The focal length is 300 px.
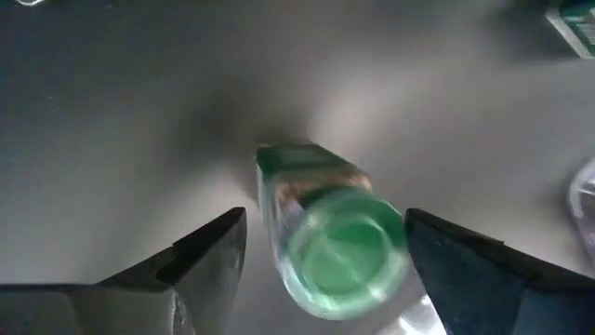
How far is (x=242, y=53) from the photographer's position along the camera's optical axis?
17.9cm

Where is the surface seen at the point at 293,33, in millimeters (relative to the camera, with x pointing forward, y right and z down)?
(184, -5, -83)

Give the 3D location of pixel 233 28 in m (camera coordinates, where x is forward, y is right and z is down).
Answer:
(0.175, -0.040, -0.082)

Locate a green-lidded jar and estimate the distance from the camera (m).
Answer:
[331, 244], 0.097 m

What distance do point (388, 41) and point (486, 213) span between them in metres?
0.165

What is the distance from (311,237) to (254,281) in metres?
0.134

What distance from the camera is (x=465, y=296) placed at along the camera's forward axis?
0.247ft

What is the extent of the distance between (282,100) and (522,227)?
241 millimetres

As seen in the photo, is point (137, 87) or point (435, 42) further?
point (435, 42)

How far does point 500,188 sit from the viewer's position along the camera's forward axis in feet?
0.821

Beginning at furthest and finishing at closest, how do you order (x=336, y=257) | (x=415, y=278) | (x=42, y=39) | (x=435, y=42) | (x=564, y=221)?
(x=564, y=221), (x=415, y=278), (x=435, y=42), (x=42, y=39), (x=336, y=257)

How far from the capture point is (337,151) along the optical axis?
206 mm

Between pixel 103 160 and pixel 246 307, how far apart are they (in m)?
0.134

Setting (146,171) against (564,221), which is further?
(564,221)

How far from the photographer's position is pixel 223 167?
0.190 m

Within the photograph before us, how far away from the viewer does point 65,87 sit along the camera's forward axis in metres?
0.160

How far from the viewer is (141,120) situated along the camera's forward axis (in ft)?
0.566

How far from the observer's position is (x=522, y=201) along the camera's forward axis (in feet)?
0.852
